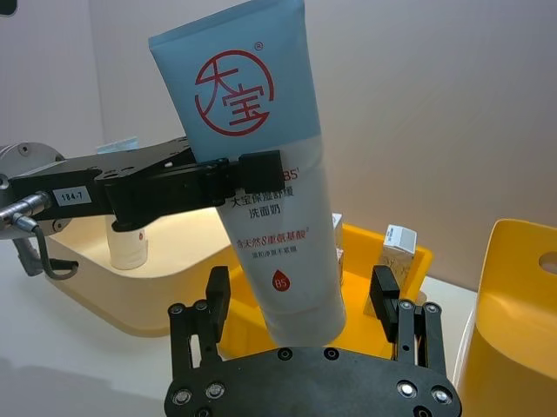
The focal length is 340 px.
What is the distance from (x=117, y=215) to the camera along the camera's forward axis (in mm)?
149

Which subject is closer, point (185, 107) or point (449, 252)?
point (185, 107)

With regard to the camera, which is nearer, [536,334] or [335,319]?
[335,319]

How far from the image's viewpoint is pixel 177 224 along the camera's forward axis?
2.035 feet

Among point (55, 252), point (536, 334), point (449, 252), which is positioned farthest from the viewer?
point (449, 252)

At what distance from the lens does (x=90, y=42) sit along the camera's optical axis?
729mm

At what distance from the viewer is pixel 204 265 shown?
0.373 m

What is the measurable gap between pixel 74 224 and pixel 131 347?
229 mm

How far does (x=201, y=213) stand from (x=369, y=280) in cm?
34.7

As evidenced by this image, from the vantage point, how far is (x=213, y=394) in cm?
10.9

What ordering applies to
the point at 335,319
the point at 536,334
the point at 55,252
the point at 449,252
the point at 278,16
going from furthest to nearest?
the point at 449,252
the point at 536,334
the point at 55,252
the point at 335,319
the point at 278,16

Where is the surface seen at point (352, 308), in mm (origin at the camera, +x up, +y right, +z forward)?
(-127, 92, 432)

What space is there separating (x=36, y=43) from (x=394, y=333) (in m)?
0.799

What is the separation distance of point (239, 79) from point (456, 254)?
46.0 cm

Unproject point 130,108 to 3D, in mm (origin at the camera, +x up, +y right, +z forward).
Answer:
(230, -343, 779)

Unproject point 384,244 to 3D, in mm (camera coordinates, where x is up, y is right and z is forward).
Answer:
(-40, 116, 380)

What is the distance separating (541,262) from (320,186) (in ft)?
1.402

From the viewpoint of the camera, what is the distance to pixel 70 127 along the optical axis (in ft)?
2.458

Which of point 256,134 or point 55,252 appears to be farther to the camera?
point 55,252

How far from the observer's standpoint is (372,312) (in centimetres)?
41.2

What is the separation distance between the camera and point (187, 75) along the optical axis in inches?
5.72

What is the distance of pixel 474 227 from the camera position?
0.468 metres

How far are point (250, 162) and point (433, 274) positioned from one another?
46.0 centimetres
